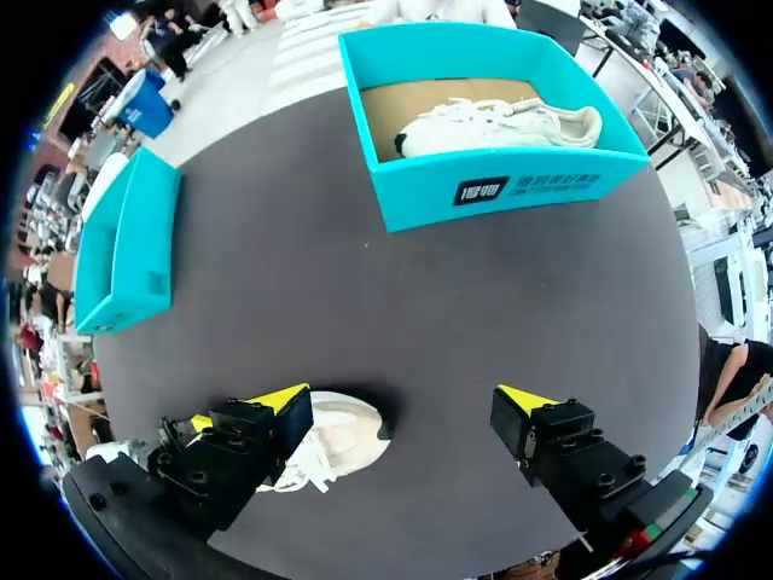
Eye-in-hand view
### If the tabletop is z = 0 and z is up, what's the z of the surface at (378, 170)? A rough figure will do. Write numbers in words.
one hundred forty millimetres

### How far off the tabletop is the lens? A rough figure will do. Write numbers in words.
three hundred four millimetres

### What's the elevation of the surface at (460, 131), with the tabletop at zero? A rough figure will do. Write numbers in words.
eighty-two millimetres

